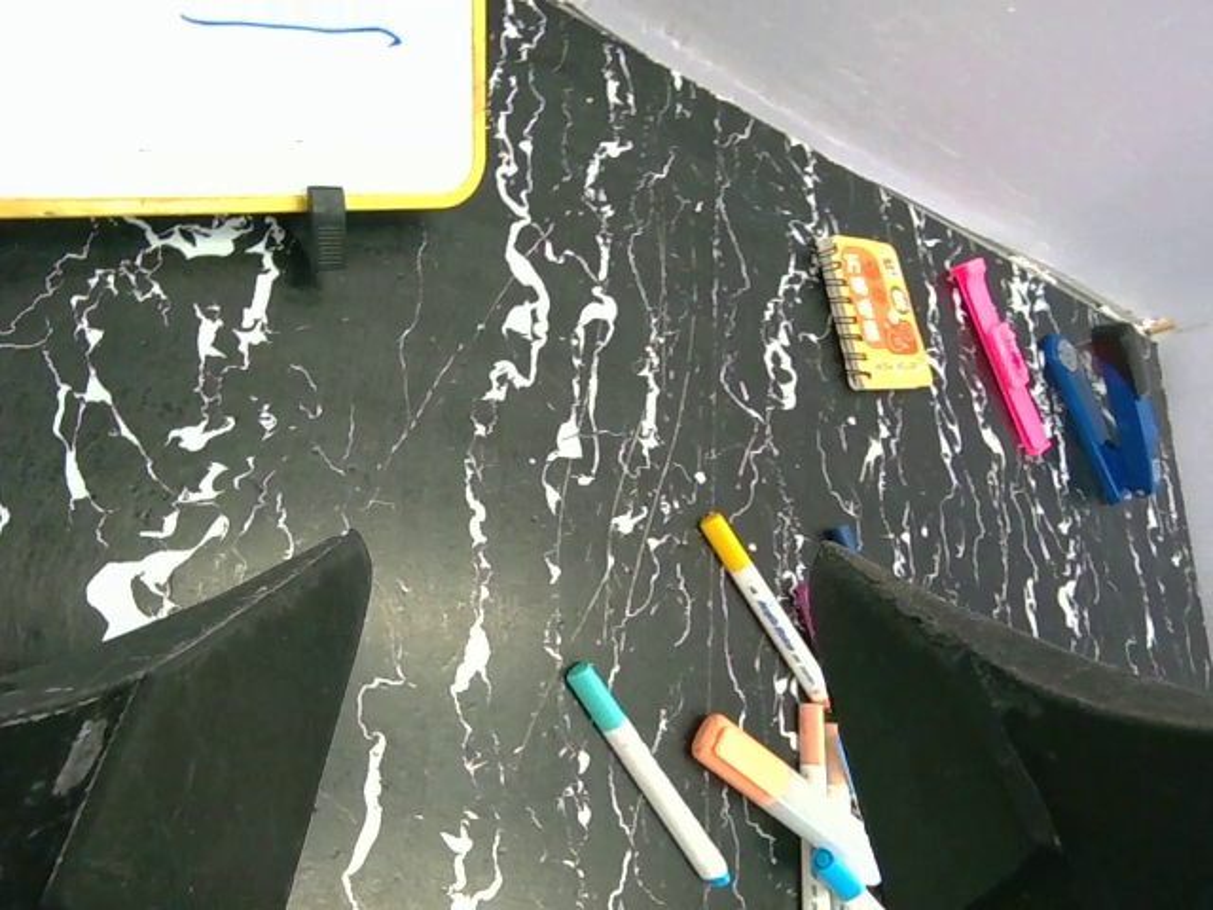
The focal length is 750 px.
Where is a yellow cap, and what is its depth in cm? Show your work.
Location: (713, 526)
Edge pixels: (708, 515), (740, 569)
Size in the image = sqrt((740 - 708)**2 + (569 - 515)**2) = 63 px
Real size ~ 3.2 cm
Depth = focal length * real size / size in the image = 750 * 3.2 / 63 = 38.1 cm
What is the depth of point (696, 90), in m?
0.462
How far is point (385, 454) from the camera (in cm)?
30.6
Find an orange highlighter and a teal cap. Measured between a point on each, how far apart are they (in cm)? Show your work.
Orange highlighter: at (726, 749), depth ~ 34.0 cm
Teal cap: at (582, 677), depth ~ 32.1 cm
Offset across the image ~ 7.6 cm
Depth offset = 34.0 - 32.1 = 1.9 cm
Straight-line distance = sqrt(offset across the image**2 + depth offset**2) = sqrt(7.6**2 + 1.9**2) = 7.8 cm
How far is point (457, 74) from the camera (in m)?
0.300
